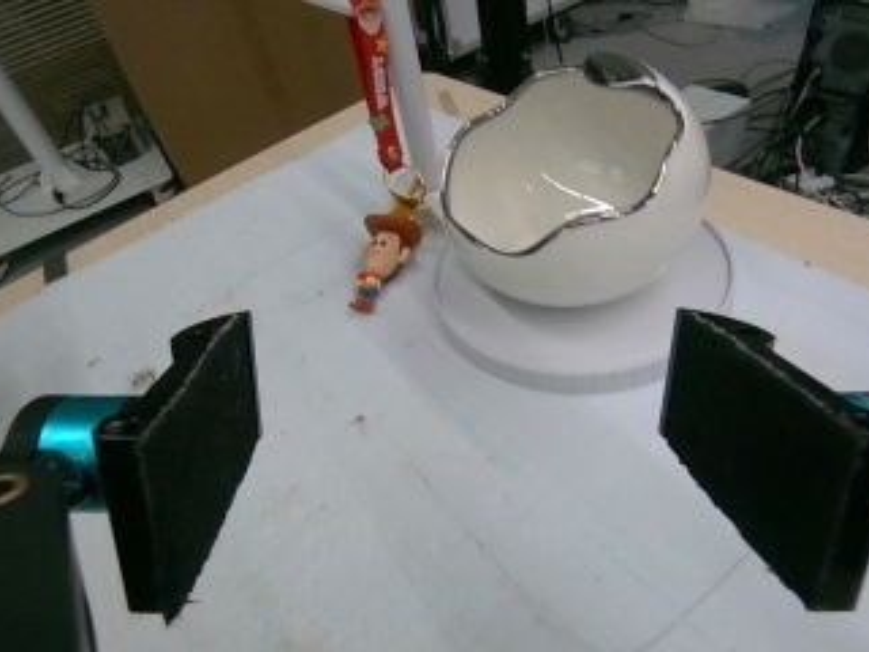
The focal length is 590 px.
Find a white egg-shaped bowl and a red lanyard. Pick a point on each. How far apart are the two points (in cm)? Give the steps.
White egg-shaped bowl: at (571, 175), depth: about 34.8 cm
Red lanyard: at (373, 74), depth: about 36.9 cm
Offset in the image plane: about 13.6 cm
Depth offset = 36.9 - 34.8 = 2.1 cm
Distance = sqrt(offset in the image plane^2 + depth offset^2) = sqrt(13.6^2 + 2.1^2) = 13.8 cm
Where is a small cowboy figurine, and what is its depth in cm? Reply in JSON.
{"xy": [384, 256], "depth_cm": 38.1}
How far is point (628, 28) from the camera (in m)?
2.183
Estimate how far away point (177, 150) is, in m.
1.836
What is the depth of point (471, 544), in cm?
25.3
